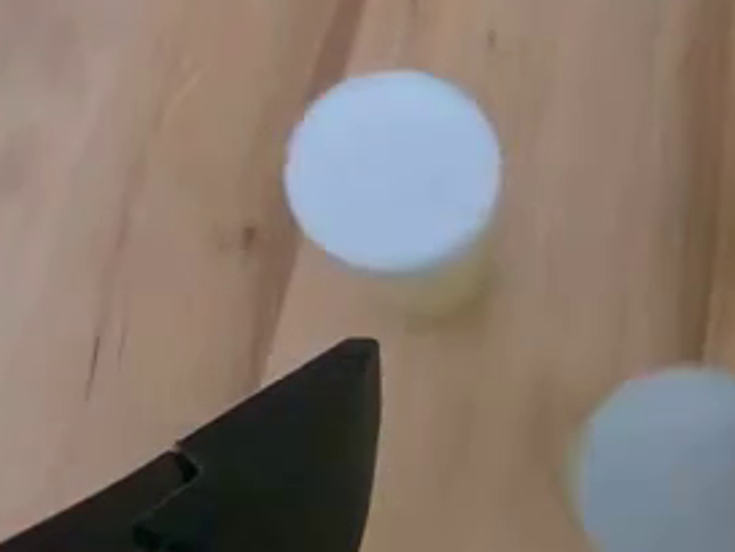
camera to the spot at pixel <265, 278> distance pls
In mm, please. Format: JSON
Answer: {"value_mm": 171}
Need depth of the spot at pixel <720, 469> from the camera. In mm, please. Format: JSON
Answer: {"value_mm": 95}
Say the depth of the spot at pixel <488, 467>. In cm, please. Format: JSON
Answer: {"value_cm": 15.8}
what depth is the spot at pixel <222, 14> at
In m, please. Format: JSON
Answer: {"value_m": 0.183}
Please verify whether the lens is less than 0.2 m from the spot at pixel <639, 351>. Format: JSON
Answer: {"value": true}
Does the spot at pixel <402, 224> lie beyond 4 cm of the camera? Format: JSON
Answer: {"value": true}
